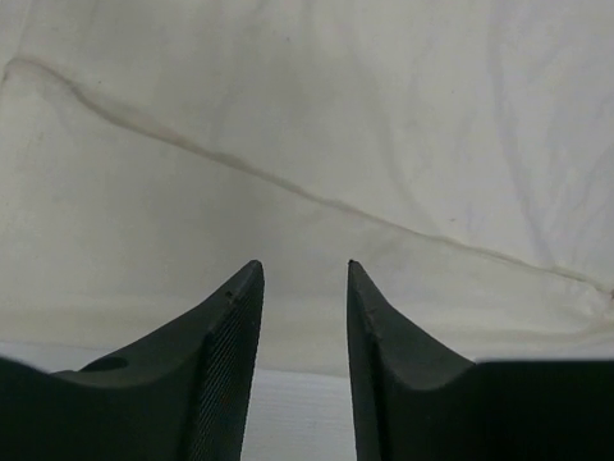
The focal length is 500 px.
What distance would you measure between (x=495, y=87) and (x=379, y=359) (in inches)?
9.55

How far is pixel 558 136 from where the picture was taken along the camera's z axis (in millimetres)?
308

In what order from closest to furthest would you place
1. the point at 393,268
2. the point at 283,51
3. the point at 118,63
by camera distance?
the point at 118,63 < the point at 283,51 < the point at 393,268

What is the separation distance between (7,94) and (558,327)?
14.41 inches

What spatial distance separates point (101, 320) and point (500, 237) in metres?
0.237

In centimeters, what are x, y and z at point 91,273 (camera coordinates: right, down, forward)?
(-9.9, 2.0, 23.3)

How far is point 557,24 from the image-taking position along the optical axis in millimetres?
281

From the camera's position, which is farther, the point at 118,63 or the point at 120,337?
the point at 120,337

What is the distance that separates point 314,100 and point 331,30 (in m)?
0.034

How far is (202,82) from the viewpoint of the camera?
0.731ft

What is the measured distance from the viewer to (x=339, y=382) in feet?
1.016

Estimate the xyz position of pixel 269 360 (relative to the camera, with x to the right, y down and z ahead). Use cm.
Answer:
(-2.1, 7.3, 28.5)

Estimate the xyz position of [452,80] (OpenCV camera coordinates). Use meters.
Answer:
(0.079, -0.082, 0.267)

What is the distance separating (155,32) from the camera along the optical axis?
0.688ft

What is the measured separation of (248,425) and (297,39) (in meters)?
0.214

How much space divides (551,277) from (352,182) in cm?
17.5

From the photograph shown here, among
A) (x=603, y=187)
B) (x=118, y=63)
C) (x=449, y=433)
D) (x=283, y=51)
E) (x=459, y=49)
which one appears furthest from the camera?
(x=603, y=187)

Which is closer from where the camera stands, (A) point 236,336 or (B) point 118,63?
(A) point 236,336

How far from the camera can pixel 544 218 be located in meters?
0.326

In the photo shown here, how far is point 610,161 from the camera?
1.092 ft

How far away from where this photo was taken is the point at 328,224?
10.59 inches

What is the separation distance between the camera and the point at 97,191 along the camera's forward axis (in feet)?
0.730

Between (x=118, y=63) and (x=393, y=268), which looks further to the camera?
(x=393, y=268)
